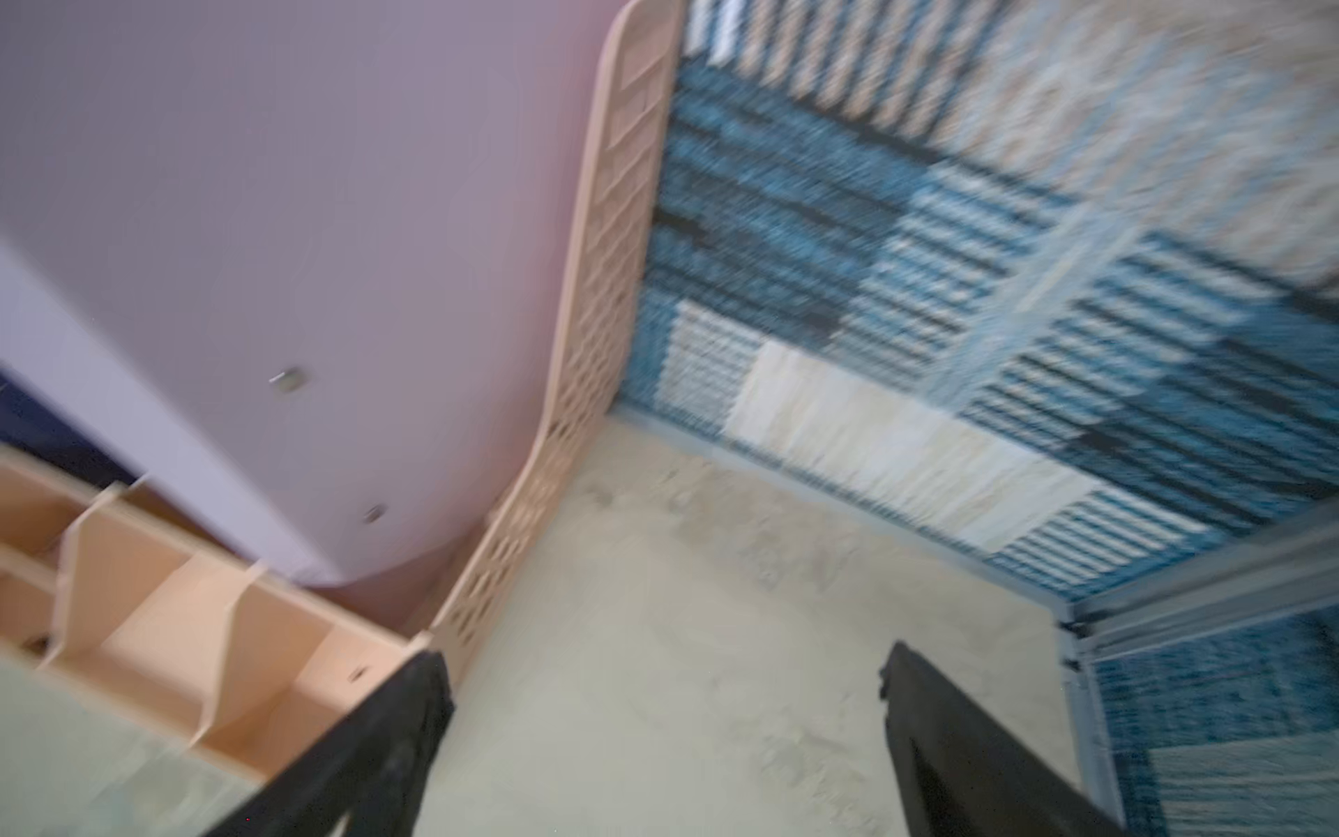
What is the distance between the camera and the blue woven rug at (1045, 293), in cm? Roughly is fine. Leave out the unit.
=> 27
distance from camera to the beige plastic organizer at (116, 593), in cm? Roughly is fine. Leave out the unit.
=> 23
